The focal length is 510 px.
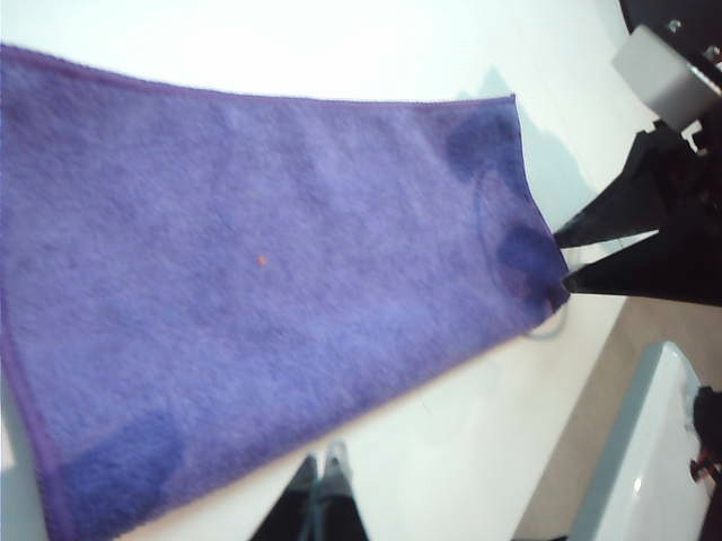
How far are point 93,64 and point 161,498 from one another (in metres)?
0.15

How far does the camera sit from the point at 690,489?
0.45m

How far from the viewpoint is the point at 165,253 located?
0.592ft

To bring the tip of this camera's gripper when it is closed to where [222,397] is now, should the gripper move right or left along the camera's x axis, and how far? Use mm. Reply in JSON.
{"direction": "left", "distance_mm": 42}

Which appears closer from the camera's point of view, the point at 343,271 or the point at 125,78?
the point at 125,78

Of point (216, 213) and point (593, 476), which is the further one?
point (593, 476)

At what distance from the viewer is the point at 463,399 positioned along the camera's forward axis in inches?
11.06

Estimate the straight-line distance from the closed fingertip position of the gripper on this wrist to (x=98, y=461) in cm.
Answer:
8.6

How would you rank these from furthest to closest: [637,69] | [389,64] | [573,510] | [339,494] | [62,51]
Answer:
[573,510]
[389,64]
[637,69]
[62,51]
[339,494]

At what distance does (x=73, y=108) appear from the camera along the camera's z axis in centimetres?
17.3

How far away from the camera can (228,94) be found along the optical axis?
0.22 m

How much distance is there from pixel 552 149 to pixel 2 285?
1.280 ft

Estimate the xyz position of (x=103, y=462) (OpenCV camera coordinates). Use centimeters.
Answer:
(-7.6, 5.4, 14.6)

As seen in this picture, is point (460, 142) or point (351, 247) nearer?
point (351, 247)

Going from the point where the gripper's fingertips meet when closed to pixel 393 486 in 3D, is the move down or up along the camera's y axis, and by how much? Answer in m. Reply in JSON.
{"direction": "down", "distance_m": 0.060}

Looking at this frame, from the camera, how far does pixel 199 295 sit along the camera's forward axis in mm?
186

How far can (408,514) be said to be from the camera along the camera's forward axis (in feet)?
0.78

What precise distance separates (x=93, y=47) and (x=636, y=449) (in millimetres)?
448

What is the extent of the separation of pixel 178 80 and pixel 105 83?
0.105 ft

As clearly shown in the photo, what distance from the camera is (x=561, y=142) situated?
43.6 cm

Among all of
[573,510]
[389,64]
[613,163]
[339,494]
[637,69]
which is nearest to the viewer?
[339,494]

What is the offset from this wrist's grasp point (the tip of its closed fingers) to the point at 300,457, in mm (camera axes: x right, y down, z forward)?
(-19, 37, 114)

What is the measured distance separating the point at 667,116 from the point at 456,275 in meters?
0.13

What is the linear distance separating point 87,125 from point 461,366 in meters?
0.21

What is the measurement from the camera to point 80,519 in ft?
0.45

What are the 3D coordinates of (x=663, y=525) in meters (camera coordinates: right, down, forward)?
(0.229, 0.199, 0.400)

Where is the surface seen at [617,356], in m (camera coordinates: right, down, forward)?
(0.210, 0.072, 0.437)
